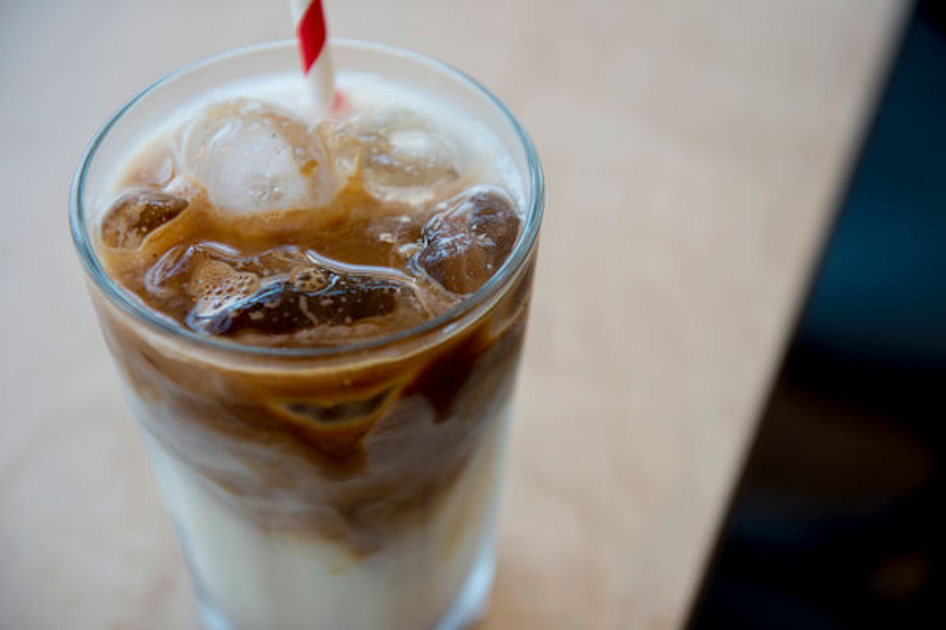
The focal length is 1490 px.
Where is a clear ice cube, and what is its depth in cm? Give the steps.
Position in the image: (256, 158)
Opposite edges: (183, 136), (333, 181)
Apparent span = sqrt((333 - 183)^2 + (181 - 136)^2) = 157 px
Real span: about 3.1 cm
Depth = focal length * real span / apparent span = 1490 * 3.1 / 157 = 29.4 cm
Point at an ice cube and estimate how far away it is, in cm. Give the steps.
Position in the image: (292, 300)
Opposite edges: (194, 304), (413, 295)
Apparent span = sqrt((413 - 194)^2 + (304 - 295)^2) = 219 px
Real span: about 3.9 cm
Depth = focal length * real span / apparent span = 1490 * 3.9 / 219 = 26.5 cm
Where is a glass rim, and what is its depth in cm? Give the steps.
Position in the image: (306, 350)
Opposite edges: (74, 232), (543, 203)
Apparent span = sqrt((543 - 74)^2 + (232 - 203)^2) = 470 px
Real span: about 8.1 cm
Depth = focal length * real span / apparent span = 1490 * 8.1 / 470 = 25.7 cm
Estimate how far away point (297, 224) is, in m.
0.285
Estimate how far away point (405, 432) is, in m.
0.269
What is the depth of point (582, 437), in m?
0.368
